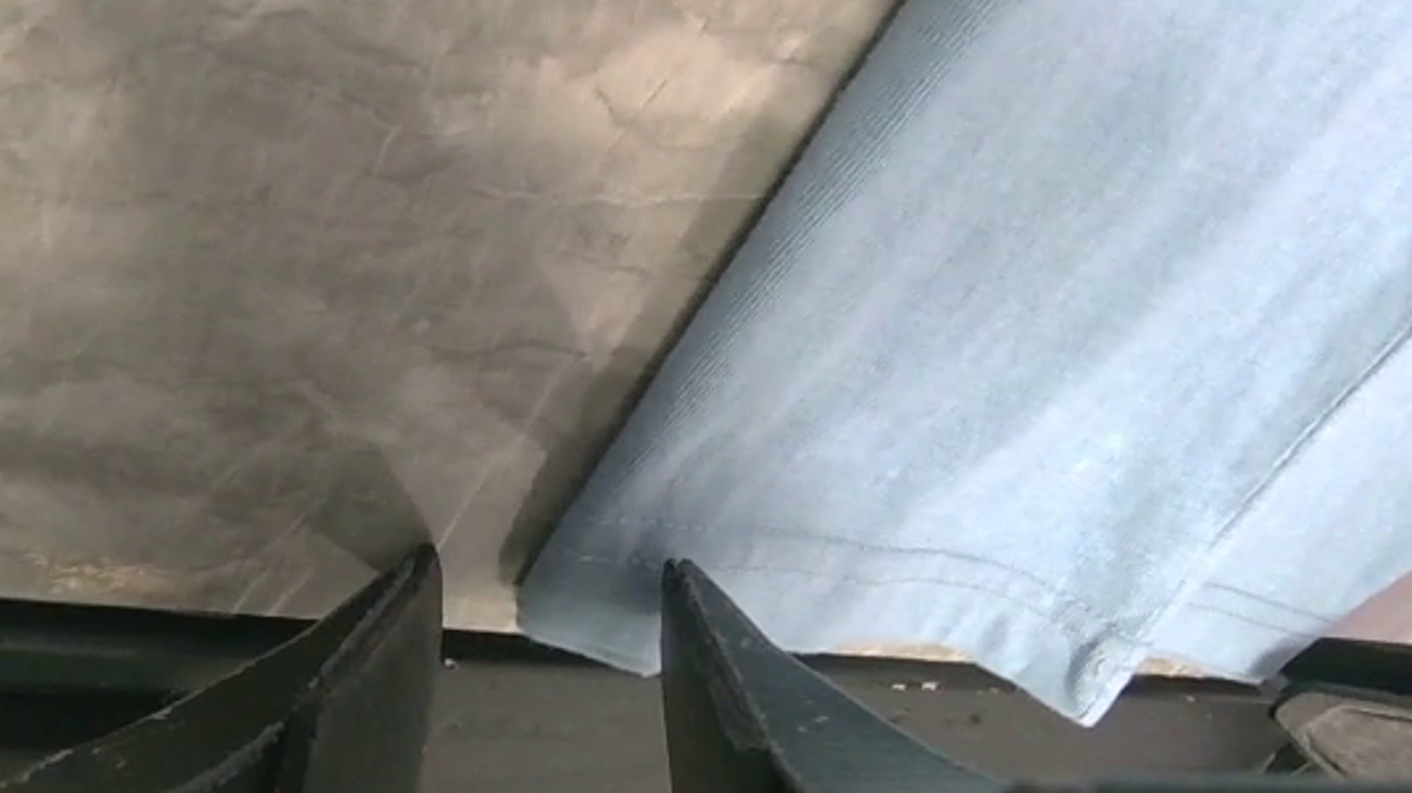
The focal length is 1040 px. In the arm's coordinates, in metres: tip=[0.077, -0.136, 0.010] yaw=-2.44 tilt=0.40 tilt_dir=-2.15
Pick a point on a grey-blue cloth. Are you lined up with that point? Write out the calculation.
Grey-blue cloth: pixel (1052, 388)
Spot straight below the gripper: (537, 553)
Offset right in the image ≈ 0.092 m
Offset up in the image ≈ 0.005 m
Image right, in the arm's axes = (cos(yaw), sin(yaw)) = (cos(-2.44), sin(-2.44)) = (-0.764, -0.645)
Image up, in the arm's axes = (-sin(yaw), cos(yaw)) = (0.645, -0.764)
Move = offset right × image right + offset up × image up = 0.092 × (-0.764, -0.645) + 0.005 × (0.645, -0.764) = (-0.067, -0.063) m
New position = tip + move = (0.077, -0.136) + (-0.067, -0.063) = (0.010, -0.199) m
Distance to move = √((-0.067)² + (-0.063)²) = 0.092 m
Lined up (within 0.02 m)? 0.092 ≥ 0.02, so no
